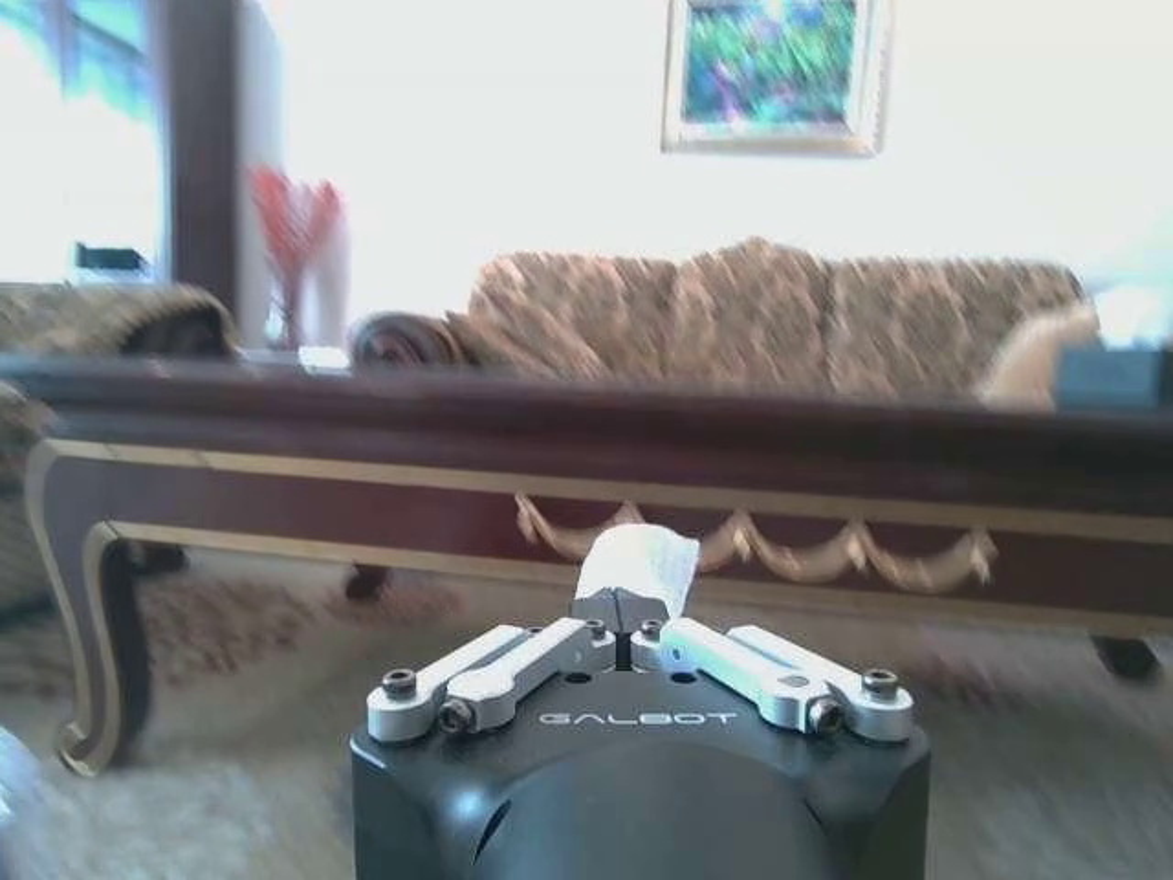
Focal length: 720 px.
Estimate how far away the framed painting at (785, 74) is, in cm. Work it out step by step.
Real size ≈ 76.6 cm
Endpoints: (667, 71), (883, 78)
Size in the image = √((883 - 667)² + (78 - 71)²) = 216 px
Depth = focal length × real size / size in the image = 720 × 76.6 / 216 = 255.3 cm
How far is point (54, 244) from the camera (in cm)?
280.7
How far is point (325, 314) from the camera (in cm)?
300.2
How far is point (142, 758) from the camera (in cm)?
90.5
